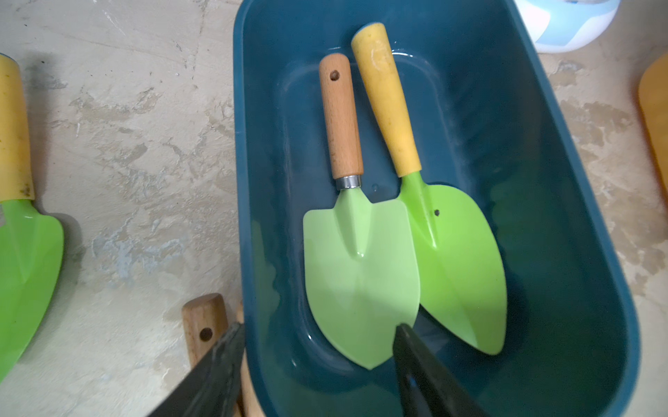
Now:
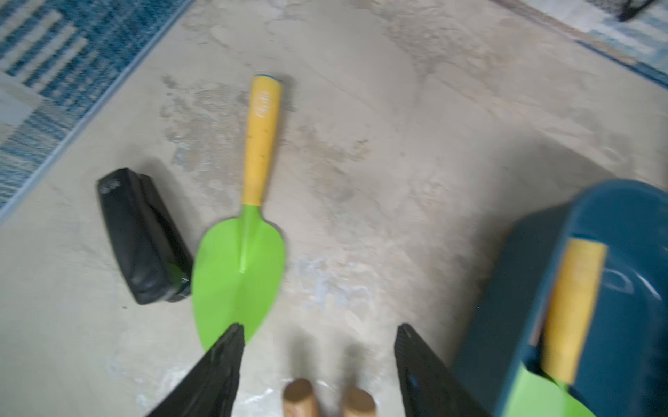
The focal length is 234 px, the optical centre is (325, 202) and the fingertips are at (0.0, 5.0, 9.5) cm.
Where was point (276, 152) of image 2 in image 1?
[47, 136]
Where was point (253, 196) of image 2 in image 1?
[7, 189]
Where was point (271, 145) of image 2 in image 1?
[13, 127]
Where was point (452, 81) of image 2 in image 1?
out of view
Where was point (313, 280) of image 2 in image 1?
[115, 256]
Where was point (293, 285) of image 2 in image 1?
[91, 270]
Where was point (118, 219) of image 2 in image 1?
out of view
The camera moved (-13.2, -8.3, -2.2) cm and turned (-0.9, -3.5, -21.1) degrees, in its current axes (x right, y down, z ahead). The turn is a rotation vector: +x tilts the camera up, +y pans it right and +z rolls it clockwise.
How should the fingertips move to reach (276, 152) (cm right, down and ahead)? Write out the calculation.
Same point in image 1: (47, 136)
Lens distortion: small
Corrected for the turn = (47, 136) rotated by (0.9, 3.5, 21.1) degrees = (117, 48)
Parallax in x = 117 - 276 = -159 px
Pixels from centre = 117 - 325 = -208 px
Depth = (focal length * move right - pixels from centre * move ahead) / parallax = (234 * (-13.2) - (-208) * (-2.2)) / (-159) = (-3088.8 - 457.6) / (-159) = -3546.4 / (-159) = 22.3 cm
Right of the camera ≈ -4.6 cm
Down from the camera ≈ -4.5 cm
Offset = (right, down, depth) - fingertips = (-4.6, -4.5, 22.3) - (0.0, 5.0, 9.5) = (-4.6, -9.5, 12.8) cm
Between the fingers? no
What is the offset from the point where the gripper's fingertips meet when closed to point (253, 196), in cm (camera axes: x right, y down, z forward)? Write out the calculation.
Same point in image 1: (7, 189)
Lens distortion: small
Corrected for the turn = (7, 189) rotated by (0.9, 3.5, 21.1) degrees = (67, 83)
Parallax in x = 67 - 253 = -186 px
Pixels from centre = 67 - 325 = -258 px
Depth = (focal length * move right - pixels from centre * move ahead) / parallax = (234 * (-13.2) - (-258) * (-2.2)) / (-186) = (-3088.8 - 567.6) / (-186) = -3656.4 / (-186) = 19.7 cm
Right of the camera = (x - centre x) * depth / focal length = (253 - 325) * 19.7 / 234 = -6.1 cm
Down from the camera = (y - centre y) * depth / focal length = (196 - 202) * 19.7 / 234 = -0.5 cm
Offset = (right, down, depth) - fingertips = (-6.1, -0.5, 19.7) - (0.0, 5.0, 9.5) = (-6.1, -5.5, 10.2) cm
Between the fingers? no
